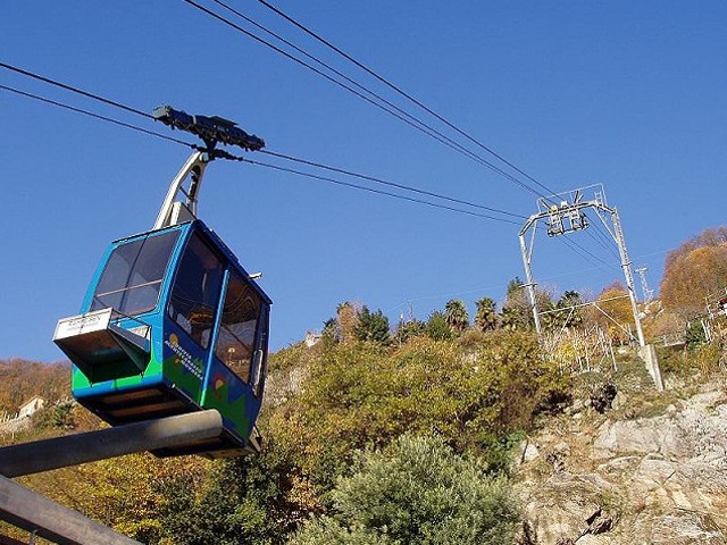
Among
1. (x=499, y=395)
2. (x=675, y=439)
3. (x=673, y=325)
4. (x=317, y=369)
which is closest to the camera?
(x=675, y=439)

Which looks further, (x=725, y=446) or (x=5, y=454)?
(x=725, y=446)

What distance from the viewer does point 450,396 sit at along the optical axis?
28641mm

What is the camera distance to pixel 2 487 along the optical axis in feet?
12.9

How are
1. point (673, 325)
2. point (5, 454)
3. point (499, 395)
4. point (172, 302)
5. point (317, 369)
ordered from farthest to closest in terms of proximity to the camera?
point (673, 325), point (317, 369), point (499, 395), point (172, 302), point (5, 454)

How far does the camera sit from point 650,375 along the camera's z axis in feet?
91.5

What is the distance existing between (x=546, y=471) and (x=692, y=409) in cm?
535

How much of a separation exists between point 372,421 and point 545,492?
801 centimetres

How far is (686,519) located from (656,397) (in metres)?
6.57

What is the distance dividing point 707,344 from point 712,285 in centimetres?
2986

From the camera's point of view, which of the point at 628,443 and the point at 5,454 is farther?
the point at 628,443

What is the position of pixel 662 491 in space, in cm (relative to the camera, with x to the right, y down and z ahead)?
(901, 659, 2205)

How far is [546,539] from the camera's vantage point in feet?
69.1

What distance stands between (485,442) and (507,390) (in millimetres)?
3009

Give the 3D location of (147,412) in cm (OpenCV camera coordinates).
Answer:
(-245, 159, 829)

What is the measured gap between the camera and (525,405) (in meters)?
28.9

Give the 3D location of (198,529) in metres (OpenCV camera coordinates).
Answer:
(-5.45, 8.48, 24.12)

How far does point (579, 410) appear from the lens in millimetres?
28469

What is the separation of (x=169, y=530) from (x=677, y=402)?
58.6 ft

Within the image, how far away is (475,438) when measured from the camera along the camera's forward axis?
27438mm

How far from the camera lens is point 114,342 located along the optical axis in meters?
7.61

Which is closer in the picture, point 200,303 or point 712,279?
point 200,303

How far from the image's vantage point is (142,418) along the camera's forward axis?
8.42 metres
